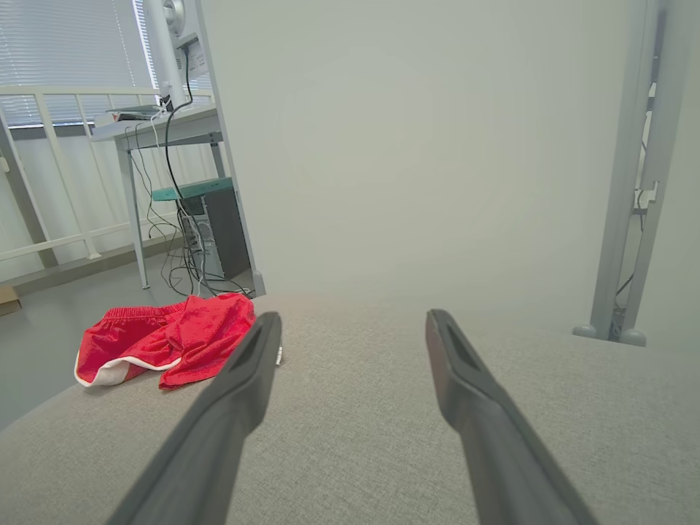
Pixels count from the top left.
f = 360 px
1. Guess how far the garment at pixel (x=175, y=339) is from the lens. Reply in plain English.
The camera is 42.4 cm from the garment at pixel (x=175, y=339).
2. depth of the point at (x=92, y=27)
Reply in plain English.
Estimated at 236.8 cm.
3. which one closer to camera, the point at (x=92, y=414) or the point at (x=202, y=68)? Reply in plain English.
the point at (x=92, y=414)
